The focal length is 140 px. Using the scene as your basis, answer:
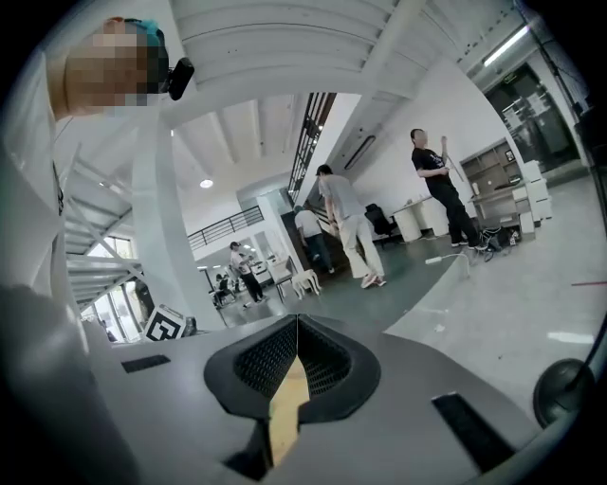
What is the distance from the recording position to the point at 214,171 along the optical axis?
624.6cm

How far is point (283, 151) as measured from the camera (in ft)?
22.820

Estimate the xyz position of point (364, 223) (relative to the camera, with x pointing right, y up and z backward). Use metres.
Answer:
(0.833, 0.257, -1.795)

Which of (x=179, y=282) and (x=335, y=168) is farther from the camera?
(x=335, y=168)

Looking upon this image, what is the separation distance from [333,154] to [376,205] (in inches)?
74.25

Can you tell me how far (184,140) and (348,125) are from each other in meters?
5.803

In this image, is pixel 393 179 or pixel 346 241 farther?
pixel 393 179

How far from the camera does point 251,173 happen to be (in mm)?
6538

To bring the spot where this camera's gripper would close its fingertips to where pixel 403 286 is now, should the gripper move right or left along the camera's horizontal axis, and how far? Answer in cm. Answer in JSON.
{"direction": "right", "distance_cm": 115.5}

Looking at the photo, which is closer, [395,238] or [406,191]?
[406,191]

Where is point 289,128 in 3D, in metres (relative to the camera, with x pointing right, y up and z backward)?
(-0.531, 5.079, -5.361)

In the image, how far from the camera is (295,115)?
15.631ft

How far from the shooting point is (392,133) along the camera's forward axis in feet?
7.843

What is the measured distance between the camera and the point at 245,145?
18.727 feet

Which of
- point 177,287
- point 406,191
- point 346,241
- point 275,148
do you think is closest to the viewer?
point 177,287

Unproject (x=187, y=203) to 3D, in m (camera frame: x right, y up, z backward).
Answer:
(-5.611, 1.930, -5.802)

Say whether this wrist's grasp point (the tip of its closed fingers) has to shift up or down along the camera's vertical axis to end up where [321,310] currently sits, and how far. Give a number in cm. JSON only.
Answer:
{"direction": "down", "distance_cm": 87.4}

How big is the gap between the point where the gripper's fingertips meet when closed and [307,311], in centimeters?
208.6

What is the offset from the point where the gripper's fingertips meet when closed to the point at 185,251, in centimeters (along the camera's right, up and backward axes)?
(-71.9, -0.4, -64.3)

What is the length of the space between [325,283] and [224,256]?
16.654ft

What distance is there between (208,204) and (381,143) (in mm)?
7207

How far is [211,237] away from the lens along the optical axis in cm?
588.0

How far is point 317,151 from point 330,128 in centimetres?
78.1

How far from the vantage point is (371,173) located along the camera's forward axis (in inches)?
138.73

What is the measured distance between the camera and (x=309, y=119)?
292.3 cm

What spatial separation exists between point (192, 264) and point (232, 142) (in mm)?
6828

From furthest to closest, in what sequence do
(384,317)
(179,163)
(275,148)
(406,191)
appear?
1. (275,148)
2. (179,163)
3. (406,191)
4. (384,317)
